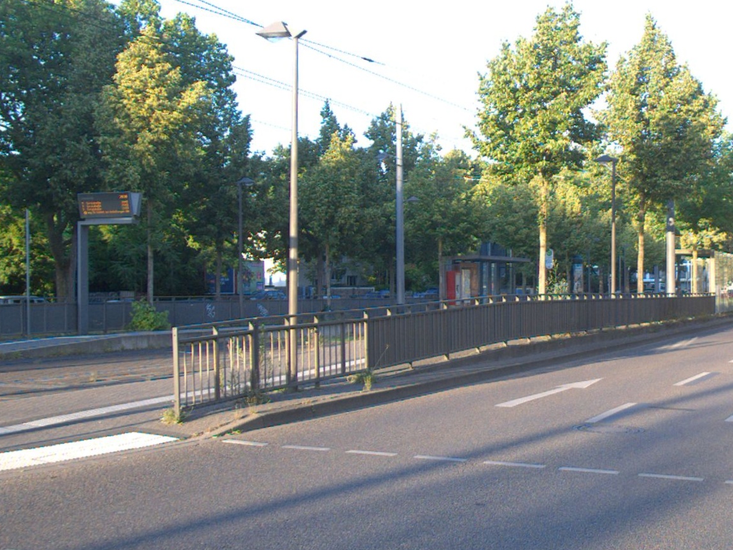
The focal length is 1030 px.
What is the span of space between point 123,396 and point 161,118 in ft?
52.2

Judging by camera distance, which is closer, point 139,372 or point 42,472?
point 42,472

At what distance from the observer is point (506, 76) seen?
23299 millimetres

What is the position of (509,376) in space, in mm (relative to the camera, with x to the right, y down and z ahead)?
(2496, 1690, 17801)

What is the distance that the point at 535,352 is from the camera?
68.3ft

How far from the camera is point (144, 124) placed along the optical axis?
94.8ft

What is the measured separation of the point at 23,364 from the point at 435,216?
27.8 metres

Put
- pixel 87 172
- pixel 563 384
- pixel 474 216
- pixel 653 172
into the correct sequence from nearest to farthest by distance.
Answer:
pixel 563 384, pixel 653 172, pixel 87 172, pixel 474 216

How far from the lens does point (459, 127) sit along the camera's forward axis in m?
23.9

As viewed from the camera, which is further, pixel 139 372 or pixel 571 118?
pixel 571 118

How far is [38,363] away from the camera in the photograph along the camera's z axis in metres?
20.7

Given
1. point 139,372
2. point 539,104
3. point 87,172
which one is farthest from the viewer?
point 87,172

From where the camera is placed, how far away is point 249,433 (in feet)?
36.0

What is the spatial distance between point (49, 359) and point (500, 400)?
11471 millimetres

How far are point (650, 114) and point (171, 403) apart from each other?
2299 centimetres

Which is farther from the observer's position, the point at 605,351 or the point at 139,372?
the point at 605,351

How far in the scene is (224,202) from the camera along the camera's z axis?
170 ft

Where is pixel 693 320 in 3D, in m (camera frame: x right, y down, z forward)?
(12.07, 1.60, 37.09)

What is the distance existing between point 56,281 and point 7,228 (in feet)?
14.3

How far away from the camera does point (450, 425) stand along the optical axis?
37.6 feet

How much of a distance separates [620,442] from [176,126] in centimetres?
2076

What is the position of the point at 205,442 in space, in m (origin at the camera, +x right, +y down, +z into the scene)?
(-1.58, 1.59, 10.38)

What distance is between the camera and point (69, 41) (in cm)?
5093
